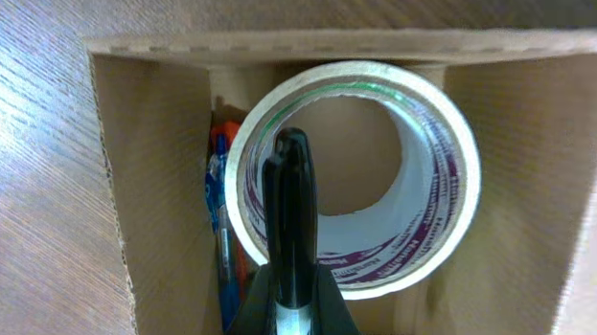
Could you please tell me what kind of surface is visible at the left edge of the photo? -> It is a brown surface with a wood-like grain.
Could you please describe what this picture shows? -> The picture looks down into an open cardboard box holding a roll of tape and some slim blue and red items, with a dark gripper in front of them.
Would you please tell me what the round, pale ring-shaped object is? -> It is a roll of tape.
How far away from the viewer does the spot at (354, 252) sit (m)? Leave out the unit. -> 0.147
